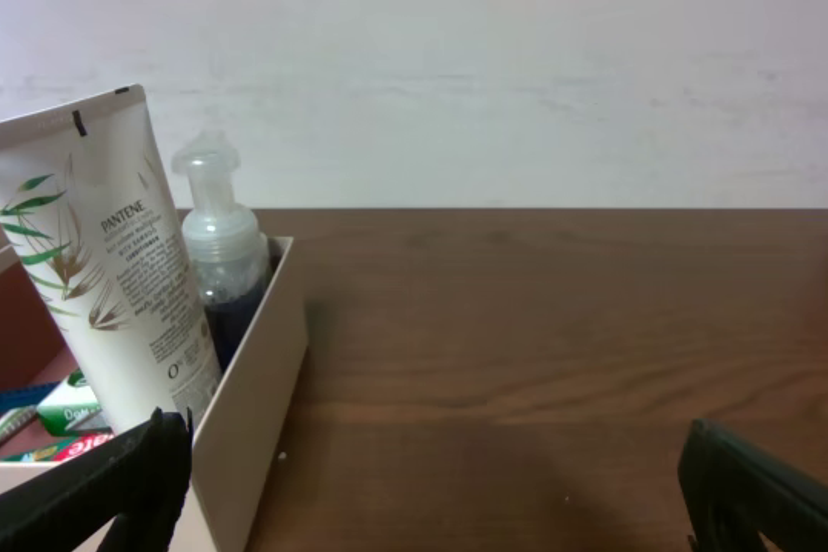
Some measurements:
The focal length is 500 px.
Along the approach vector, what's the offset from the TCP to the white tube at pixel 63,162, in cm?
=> 8.8
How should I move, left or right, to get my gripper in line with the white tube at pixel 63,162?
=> left
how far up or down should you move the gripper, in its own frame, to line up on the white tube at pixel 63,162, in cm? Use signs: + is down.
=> -3.8
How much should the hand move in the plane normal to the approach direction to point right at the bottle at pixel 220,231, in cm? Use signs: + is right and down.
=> [-11.9, 2.1]
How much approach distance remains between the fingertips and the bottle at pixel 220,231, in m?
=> 0.188
